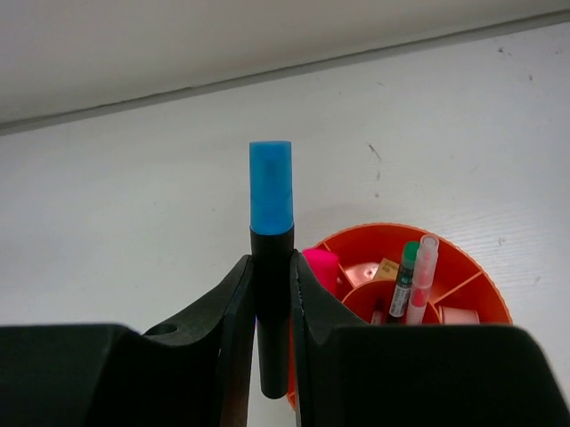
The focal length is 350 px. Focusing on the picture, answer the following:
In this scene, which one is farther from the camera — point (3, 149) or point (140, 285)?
point (3, 149)

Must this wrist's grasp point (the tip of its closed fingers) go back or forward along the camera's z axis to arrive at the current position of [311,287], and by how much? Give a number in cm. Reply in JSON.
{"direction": "back", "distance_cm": 4.7}

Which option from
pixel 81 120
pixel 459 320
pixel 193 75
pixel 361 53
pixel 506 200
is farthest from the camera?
pixel 81 120

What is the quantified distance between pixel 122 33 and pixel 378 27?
28.9 cm

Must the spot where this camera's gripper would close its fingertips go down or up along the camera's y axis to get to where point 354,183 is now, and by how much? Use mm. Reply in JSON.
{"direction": "up", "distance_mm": 52}

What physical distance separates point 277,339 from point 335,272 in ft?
0.348

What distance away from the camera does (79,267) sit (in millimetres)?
401

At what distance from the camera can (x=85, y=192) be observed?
1.434 feet

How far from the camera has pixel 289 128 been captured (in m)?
0.403

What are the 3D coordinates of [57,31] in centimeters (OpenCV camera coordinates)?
(-25.1, -20.2, 38.1)

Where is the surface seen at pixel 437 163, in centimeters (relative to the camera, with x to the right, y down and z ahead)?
(15.2, -5.3, 35.1)

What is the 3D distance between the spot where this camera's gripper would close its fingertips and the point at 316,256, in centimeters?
9.3

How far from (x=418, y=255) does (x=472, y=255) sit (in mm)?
181

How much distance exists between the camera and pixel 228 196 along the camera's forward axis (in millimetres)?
391

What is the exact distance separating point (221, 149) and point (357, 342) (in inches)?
15.79

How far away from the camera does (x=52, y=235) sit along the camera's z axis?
1.399ft

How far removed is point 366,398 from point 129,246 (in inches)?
16.16

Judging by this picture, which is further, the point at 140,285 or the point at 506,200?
the point at 140,285

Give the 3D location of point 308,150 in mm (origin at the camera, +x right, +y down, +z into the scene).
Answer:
(24, -72, 388)

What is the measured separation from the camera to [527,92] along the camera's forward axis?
0.357m

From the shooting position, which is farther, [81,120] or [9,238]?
[81,120]

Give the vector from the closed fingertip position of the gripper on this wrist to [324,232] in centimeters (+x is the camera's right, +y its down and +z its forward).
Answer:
(4.3, -0.3, 20.3)

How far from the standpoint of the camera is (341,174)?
370 millimetres

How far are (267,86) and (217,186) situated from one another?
0.141 m

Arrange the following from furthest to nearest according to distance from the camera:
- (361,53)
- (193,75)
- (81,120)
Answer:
(81,120), (193,75), (361,53)

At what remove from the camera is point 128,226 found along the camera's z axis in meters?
0.406

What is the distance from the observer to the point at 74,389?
0.100 ft
